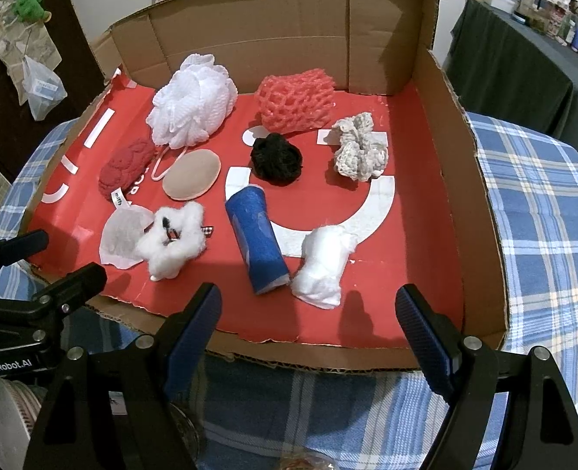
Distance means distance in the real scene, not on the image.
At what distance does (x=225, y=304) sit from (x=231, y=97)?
195 millimetres

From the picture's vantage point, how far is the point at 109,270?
18.4 cm

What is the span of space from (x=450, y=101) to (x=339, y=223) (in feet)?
0.385

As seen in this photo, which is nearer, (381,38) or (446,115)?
(446,115)

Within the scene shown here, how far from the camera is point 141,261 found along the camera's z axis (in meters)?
0.187

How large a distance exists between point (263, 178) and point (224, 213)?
0.138 feet

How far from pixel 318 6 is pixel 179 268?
251mm

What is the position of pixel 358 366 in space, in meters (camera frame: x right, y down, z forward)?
(0.031, 0.062, 0.112)

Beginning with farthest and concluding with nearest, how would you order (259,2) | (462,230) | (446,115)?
(259,2) → (446,115) → (462,230)

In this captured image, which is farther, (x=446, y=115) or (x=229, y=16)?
(x=229, y=16)

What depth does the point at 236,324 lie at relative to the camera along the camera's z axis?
0.161 meters

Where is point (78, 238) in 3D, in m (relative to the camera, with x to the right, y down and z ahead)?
(-0.210, 0.008, 0.205)

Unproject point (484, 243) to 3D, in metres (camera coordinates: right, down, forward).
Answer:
(0.092, 0.006, 0.102)

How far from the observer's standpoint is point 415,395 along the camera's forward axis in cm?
12.8

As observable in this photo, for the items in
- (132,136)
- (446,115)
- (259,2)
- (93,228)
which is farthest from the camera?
(132,136)

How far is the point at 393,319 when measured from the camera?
0.150m

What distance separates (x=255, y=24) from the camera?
202 millimetres

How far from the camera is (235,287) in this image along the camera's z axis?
0.174m

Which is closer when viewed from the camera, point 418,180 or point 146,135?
point 418,180

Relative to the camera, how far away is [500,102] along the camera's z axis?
0.531 metres

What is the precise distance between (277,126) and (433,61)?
0.144 m

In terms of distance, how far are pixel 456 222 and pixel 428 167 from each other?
6.0 cm

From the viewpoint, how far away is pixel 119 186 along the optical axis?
0.697 ft
